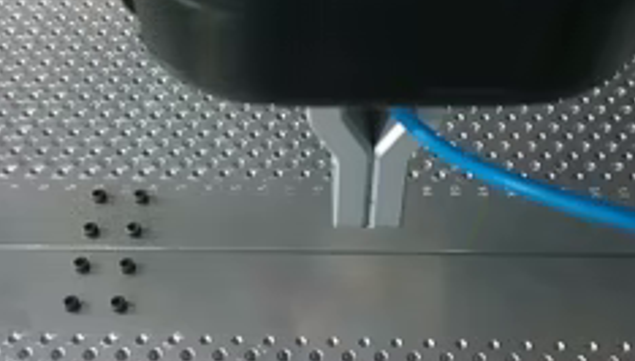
Prompt: I need to know: is point (99, 332) over 100 centimetres from the camera? Answer in JSON.
Response: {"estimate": false}

Prompt: I need to know: is point (489, 264) over 130 centimetres from the camera? Answer in JSON.
Response: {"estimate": false}

Prompt: I need to know: is point (12, 275) over 100 centimetres from the camera? Answer in JSON.
Response: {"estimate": false}

Prompt: I need to know: is point (432, 291) over 110 centimetres from the camera? Answer in JSON.
Response: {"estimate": false}

Prompt: I need to know: is point (17, 210) over 110 centimetres from the camera? Answer in JSON.
Response: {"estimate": false}

Prompt: I need to know: is point (161, 74) over 40 centimetres from the camera? Answer in JSON.
Response: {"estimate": true}

